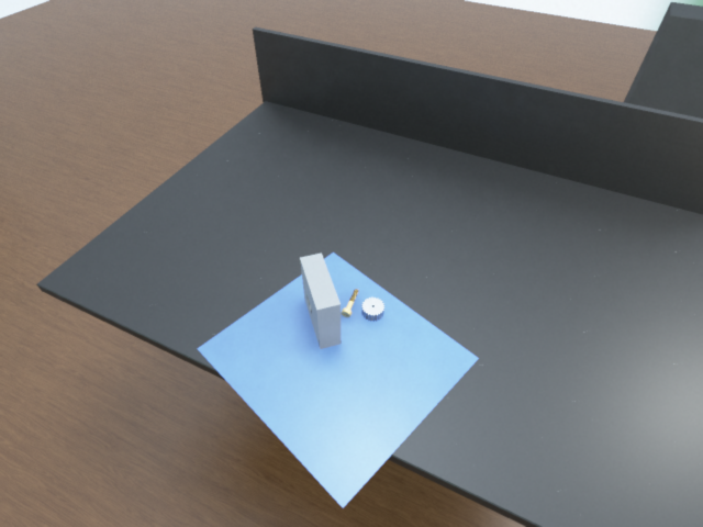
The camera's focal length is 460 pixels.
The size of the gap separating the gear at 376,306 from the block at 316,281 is 0.06 m.
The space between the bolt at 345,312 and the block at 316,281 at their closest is 0.02 m.
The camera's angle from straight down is 43°.
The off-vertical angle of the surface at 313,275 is 89°.
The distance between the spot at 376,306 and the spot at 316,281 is 0.17 m.
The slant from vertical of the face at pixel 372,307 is 89°.
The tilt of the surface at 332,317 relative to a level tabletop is 90°.
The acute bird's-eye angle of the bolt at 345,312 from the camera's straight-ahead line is 19°.
